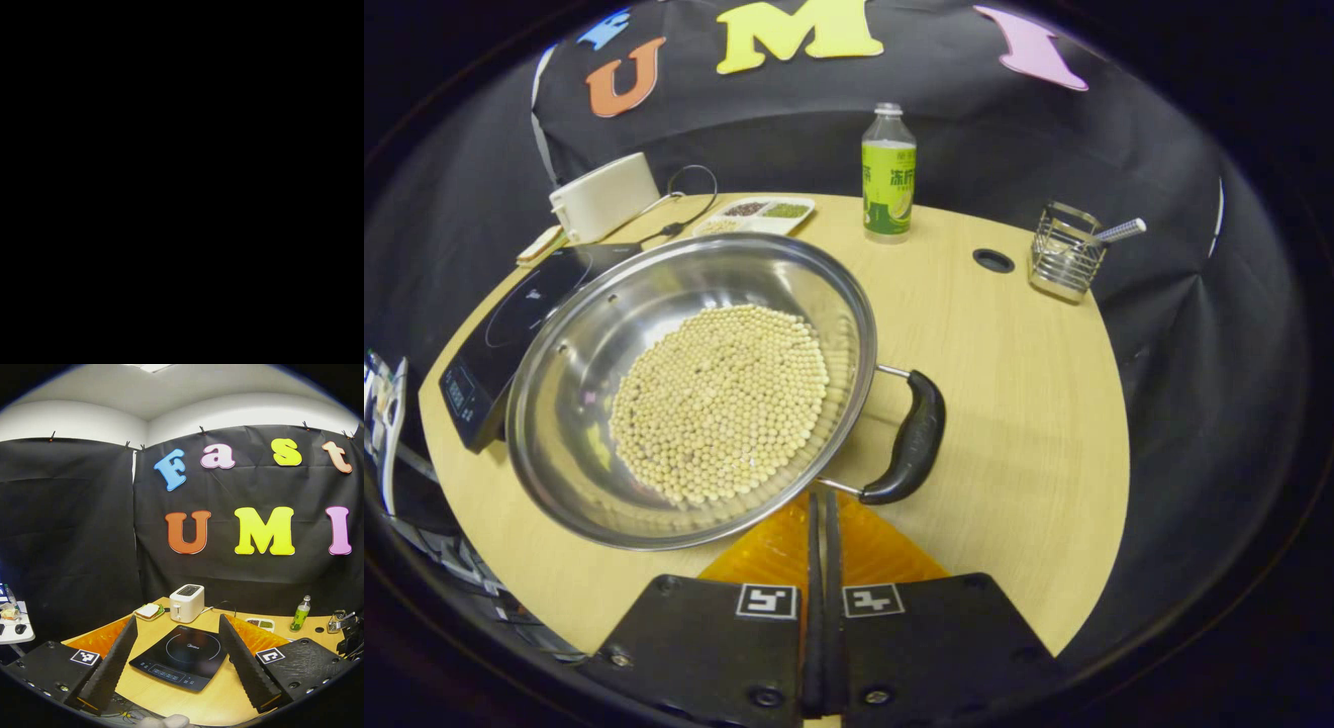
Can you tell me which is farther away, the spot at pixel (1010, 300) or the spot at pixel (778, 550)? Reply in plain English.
Between the spot at pixel (1010, 300) and the spot at pixel (778, 550), the more distant from the lens is the spot at pixel (1010, 300).

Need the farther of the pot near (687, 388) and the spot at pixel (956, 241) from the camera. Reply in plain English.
Measured from the camera, the farther of the pot near (687, 388) and the spot at pixel (956, 241) is the spot at pixel (956, 241).

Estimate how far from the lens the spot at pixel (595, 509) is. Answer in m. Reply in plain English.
Seen from the camera, the spot at pixel (595, 509) lies at a depth of 0.128 m.

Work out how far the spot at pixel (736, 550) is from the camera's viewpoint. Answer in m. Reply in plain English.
The camera sees the spot at pixel (736, 550) at a depth of 0.090 m.

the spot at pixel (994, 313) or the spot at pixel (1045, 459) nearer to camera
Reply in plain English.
The spot at pixel (994, 313) and the spot at pixel (1045, 459) differ in depth, and the closer of them is the spot at pixel (1045, 459).

